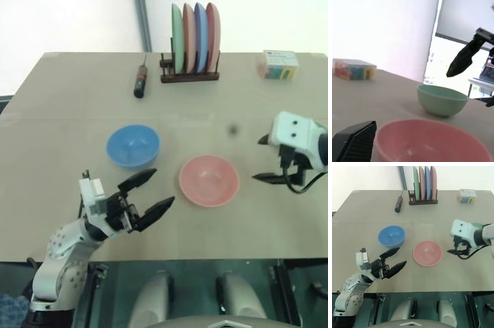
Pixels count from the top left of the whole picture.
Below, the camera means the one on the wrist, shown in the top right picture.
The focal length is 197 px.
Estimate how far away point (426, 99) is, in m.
0.454
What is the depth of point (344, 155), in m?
0.067
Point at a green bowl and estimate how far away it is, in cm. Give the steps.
Pixel: (442, 99)
Edges: (417, 95), (463, 107)
Size in pixels = √((463 − 417)² + (107 − 95)²) = 48 px
Actual size ≈ 11.4 cm
Distance = focal length × actual size / size in pixels = 197 × 11.4 / 48 = 46.8 cm
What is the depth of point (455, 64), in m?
0.334
